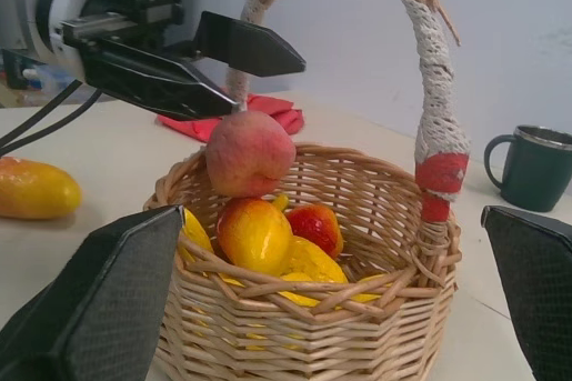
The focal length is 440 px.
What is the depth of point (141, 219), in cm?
8.4
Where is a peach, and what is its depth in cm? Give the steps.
Position in the image: (250, 153)
Endpoints: (206, 154), (294, 154)
Size in pixels = 294 - 206 = 88 px
Actual size ~ 5.8 cm
Distance = focal length * actual size / size in pixels = 440 * 5.8 / 88 = 29.0 cm
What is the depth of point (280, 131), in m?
0.285
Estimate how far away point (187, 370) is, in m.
0.231
